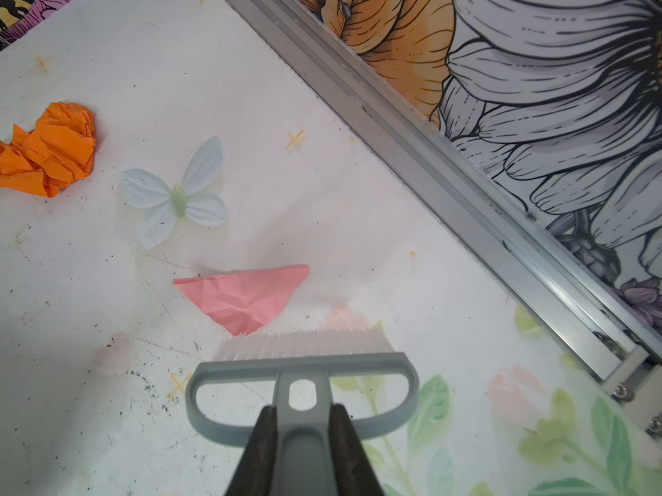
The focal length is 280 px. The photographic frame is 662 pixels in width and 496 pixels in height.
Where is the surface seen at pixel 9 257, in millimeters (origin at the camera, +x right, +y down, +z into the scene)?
(-305, 7, 233)

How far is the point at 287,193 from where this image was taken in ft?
0.840

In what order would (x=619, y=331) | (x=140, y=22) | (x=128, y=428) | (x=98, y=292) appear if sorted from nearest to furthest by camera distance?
(x=128, y=428) < (x=98, y=292) < (x=619, y=331) < (x=140, y=22)

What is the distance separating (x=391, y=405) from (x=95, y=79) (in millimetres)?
420

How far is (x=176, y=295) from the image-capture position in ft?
0.753

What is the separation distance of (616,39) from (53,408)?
46.5 cm

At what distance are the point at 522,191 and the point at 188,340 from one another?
1.121 feet

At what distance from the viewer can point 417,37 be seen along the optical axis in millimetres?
282

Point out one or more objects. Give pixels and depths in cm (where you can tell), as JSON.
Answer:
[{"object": "table", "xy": [22, 365], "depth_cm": 21.0}, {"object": "brush", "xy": [301, 364]}]

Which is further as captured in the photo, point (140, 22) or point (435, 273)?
point (140, 22)

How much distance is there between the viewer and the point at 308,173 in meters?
0.262

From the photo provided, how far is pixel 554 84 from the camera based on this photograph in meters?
0.227

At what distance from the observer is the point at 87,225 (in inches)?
9.58

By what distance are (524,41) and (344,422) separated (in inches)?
10.72

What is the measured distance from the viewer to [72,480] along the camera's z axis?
0.190m

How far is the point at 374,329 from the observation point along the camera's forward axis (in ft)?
0.739

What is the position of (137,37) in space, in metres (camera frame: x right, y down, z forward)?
(-0.216, -0.219, 0.300)

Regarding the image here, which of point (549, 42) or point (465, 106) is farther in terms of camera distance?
point (465, 106)
